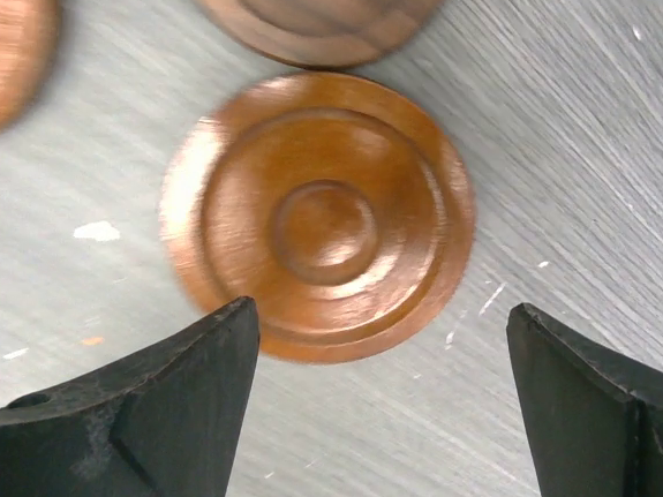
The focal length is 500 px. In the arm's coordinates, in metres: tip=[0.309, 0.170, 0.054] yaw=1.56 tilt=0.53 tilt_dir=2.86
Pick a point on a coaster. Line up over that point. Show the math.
Coaster: at (317, 208)
Where the gripper would land: (366, 260)
Error right in the picture: about -0.017 m
Error up in the picture: about 0.021 m
Picture right, in the arm's axes = (cos(yaw), sin(yaw)) = (cos(1.56), sin(1.56)) = (0.011, 1.000)
Picture up, in the arm's axes = (-sin(yaw), cos(yaw)) = (-1.000, 0.011)
Move = error right * picture right + error up * picture up = -0.017 * (0.011, 1.000) + 0.021 * (-1.000, 0.011) = (-0.021, -0.017) m
Goal = tip + move = (0.309, 0.170) + (-0.021, -0.017) = (0.288, 0.153) m
Distance to move = sqrt((-0.021)^2 + (-0.017)^2) = 0.027 m
Lined up before moving (within 0.02 m)? 0.027 >= 0.02, so no
